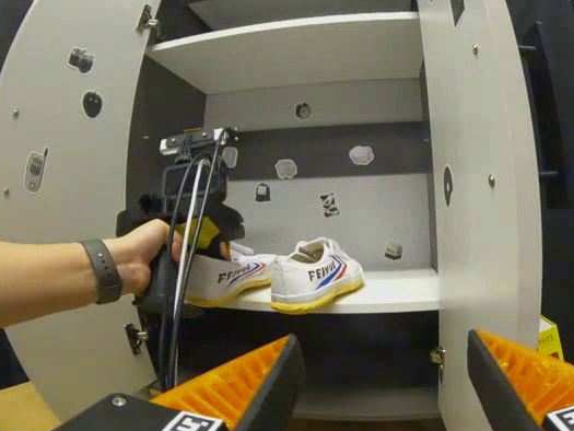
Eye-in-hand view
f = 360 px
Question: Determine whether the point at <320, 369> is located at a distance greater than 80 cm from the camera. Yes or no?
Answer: No

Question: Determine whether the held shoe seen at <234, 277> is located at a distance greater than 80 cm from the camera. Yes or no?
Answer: No

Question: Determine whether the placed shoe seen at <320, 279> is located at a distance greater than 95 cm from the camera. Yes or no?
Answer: No

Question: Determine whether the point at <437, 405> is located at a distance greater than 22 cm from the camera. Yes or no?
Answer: Yes

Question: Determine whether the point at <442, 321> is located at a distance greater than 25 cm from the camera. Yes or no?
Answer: Yes

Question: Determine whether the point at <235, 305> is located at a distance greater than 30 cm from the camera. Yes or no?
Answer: Yes

